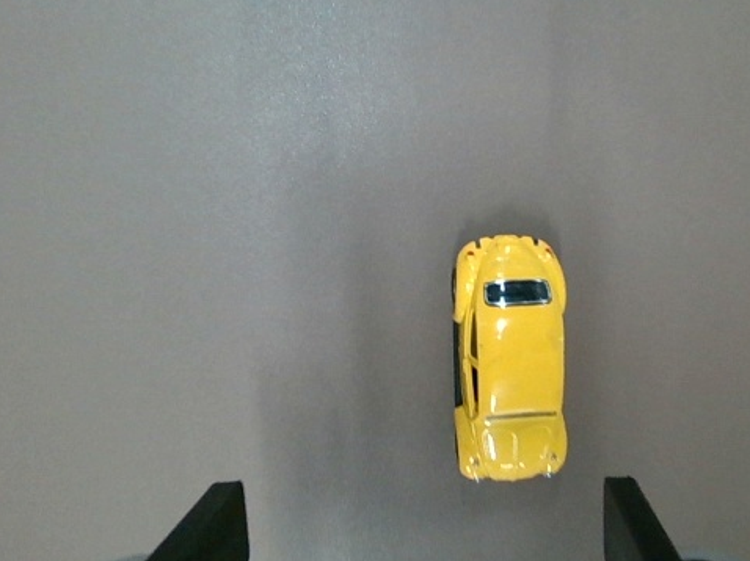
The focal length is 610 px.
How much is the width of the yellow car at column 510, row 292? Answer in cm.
4.4 centimetres
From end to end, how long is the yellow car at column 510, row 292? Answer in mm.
104 millimetres
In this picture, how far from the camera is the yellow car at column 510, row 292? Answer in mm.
240 millimetres
